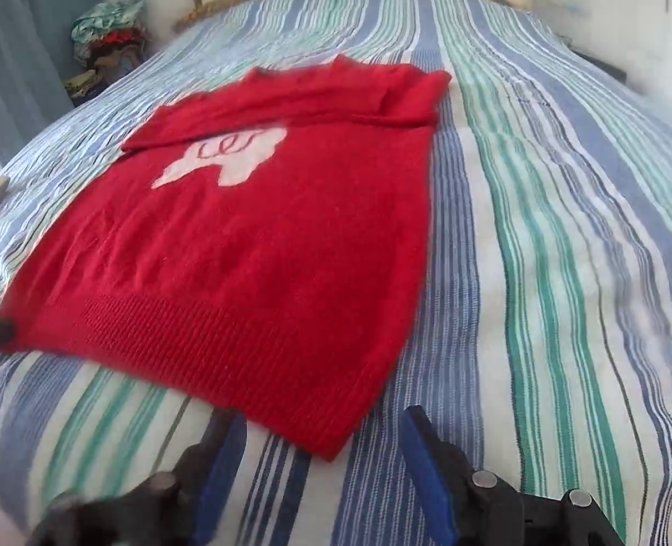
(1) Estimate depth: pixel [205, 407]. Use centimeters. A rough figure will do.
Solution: about 13cm
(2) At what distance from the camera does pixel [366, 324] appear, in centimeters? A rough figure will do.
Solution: about 15cm
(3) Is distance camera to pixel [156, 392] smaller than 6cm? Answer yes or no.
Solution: no
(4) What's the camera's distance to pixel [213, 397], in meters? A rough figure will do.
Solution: about 0.13m
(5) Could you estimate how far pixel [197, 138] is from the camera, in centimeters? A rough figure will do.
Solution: about 34cm
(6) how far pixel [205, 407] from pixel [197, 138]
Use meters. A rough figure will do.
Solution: about 0.31m
